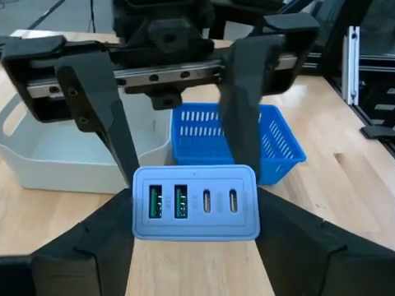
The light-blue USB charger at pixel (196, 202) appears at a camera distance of 9 centimetres.
